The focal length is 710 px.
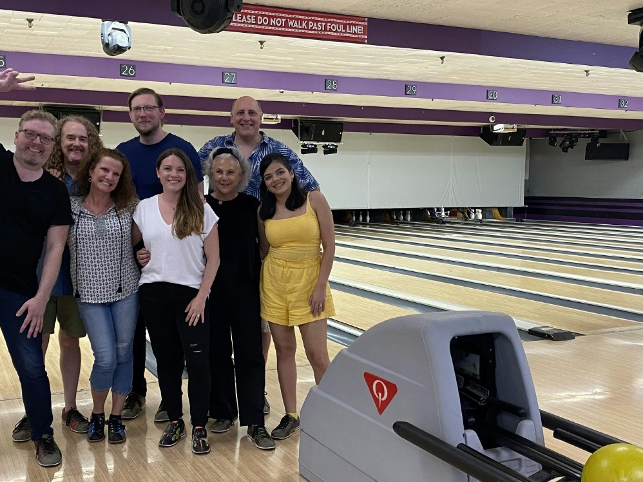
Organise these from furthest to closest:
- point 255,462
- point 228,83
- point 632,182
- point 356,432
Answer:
point 632,182 > point 228,83 > point 255,462 > point 356,432

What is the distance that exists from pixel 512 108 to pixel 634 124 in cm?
355

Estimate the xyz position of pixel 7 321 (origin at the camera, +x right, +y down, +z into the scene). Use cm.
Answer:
(-106, 27, 235)

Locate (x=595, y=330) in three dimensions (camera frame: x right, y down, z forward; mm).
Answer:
(1868, 615, 4987)

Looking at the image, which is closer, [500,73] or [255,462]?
[255,462]

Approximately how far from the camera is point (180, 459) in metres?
2.50

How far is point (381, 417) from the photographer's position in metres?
1.98

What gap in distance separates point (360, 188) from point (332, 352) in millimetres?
11201

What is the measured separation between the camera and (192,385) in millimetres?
2571

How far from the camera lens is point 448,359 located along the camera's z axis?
1.82 meters

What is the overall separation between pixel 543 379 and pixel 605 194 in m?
14.9

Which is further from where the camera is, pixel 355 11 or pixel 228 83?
pixel 228 83

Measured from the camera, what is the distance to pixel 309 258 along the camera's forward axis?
2.70 metres

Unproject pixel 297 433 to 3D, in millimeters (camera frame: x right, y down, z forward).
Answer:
(-97, 770, 2817)

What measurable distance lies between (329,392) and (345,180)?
42.9ft

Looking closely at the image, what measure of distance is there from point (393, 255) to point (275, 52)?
11.3ft

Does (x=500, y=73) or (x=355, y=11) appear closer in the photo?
(x=355, y=11)

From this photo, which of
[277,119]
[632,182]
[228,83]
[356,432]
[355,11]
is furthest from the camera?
[632,182]

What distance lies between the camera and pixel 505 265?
8.71 metres

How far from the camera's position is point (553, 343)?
457 cm

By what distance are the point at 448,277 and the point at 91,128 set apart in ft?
18.3

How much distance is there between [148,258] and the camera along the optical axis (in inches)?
102

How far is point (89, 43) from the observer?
6901 millimetres
